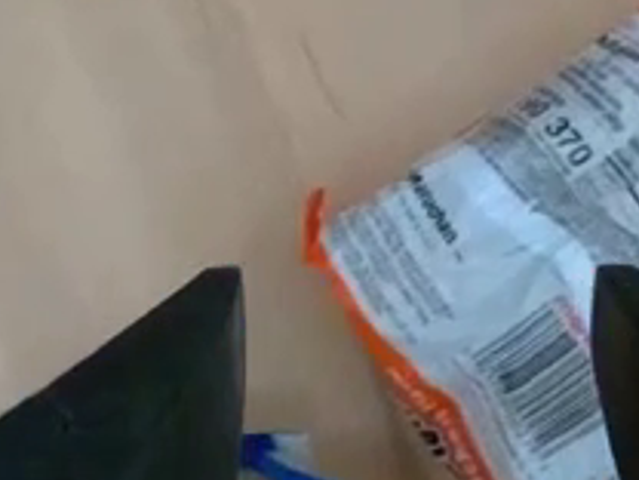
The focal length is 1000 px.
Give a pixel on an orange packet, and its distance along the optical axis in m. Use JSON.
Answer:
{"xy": [536, 256], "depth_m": 0.229}

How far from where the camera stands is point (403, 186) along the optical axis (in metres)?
0.239

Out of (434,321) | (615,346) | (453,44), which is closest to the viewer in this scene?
(615,346)

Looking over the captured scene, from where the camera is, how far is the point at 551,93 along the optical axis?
0.237m

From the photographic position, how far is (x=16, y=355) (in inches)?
10.76

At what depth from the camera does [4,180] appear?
0.895 ft

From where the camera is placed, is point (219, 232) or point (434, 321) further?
point (219, 232)

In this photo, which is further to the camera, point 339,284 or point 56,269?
point 56,269

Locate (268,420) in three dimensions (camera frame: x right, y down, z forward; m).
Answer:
(-0.013, 0.047, 0.271)

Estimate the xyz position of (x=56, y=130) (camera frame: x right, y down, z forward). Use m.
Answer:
(-0.072, -0.030, 0.272)

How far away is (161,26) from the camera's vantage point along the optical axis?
270mm

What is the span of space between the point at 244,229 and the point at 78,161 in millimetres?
49

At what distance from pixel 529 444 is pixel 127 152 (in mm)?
128

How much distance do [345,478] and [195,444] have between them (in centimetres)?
19.5

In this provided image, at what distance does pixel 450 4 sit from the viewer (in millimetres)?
266

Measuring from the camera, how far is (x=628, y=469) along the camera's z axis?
9.8cm

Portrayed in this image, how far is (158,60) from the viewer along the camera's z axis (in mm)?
270
